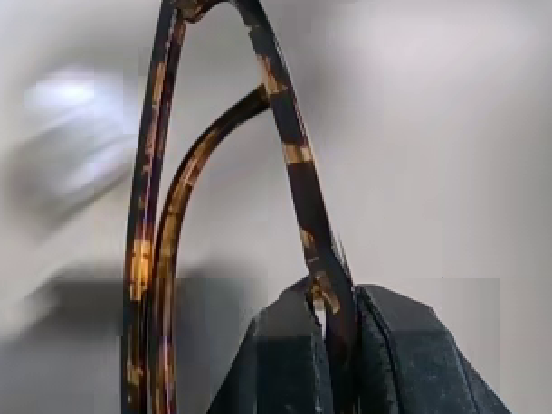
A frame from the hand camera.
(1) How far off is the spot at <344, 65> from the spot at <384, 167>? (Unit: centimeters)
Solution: About 5.4cm
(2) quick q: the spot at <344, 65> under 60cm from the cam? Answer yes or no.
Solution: Yes
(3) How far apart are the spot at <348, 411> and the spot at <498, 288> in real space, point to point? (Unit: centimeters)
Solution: About 15.1cm
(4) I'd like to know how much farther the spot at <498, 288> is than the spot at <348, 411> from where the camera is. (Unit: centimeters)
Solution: About 13.9cm
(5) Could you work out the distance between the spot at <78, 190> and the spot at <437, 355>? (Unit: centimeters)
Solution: About 18.6cm
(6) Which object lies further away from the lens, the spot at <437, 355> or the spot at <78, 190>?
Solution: The spot at <78, 190>
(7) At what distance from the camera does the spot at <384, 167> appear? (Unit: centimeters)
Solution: About 24.5cm
